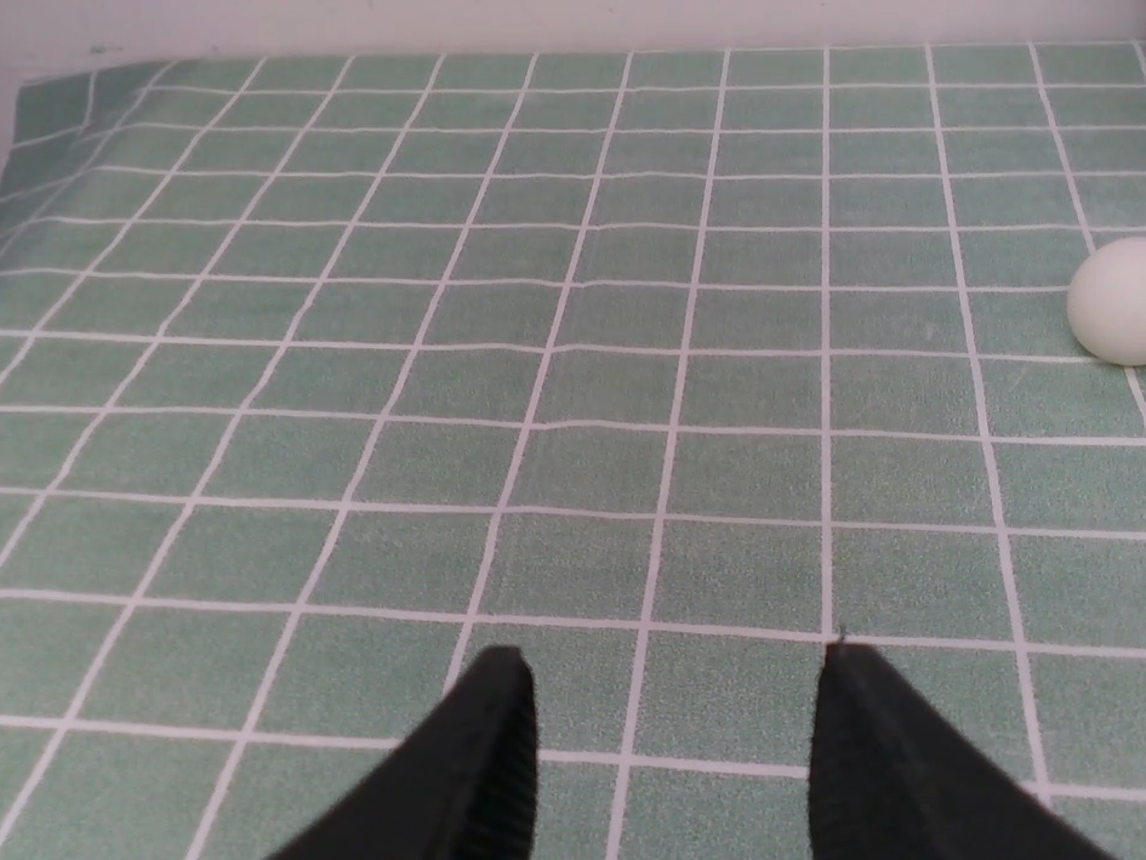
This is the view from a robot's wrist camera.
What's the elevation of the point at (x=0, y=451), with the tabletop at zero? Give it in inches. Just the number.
0.0
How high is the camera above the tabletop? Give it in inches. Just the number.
9.4
